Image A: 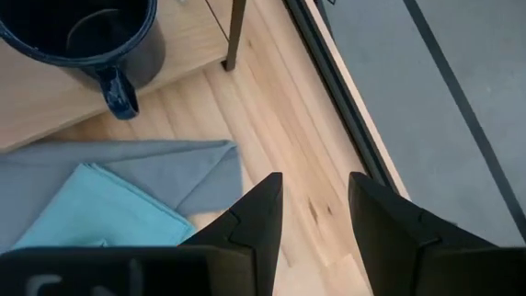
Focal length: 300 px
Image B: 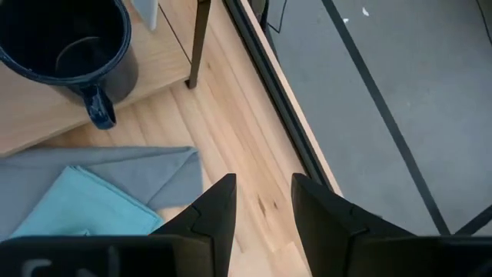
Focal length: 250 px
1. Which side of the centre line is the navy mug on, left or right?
left
